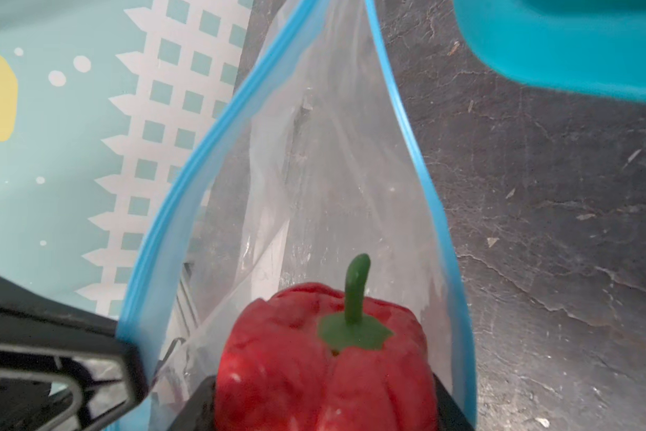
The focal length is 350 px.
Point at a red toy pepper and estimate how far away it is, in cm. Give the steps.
Pixel: (327, 420)
Edge pixels: (216, 390), (434, 390)
Size in the image = 434 − 216 = 218 px
Actual size ≈ 4.8 cm
Distance = focal length × actual size ÷ size in the image = 350 × 4.8 ÷ 218 = 7.7 cm
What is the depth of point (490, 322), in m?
0.177
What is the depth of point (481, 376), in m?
0.177
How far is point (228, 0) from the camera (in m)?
0.576
